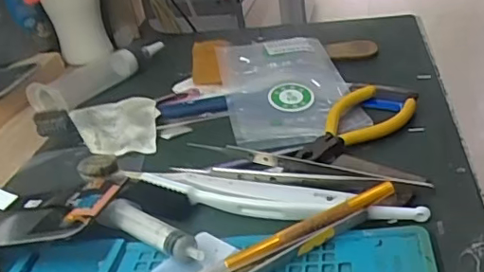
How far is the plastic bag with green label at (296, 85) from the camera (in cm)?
42.4
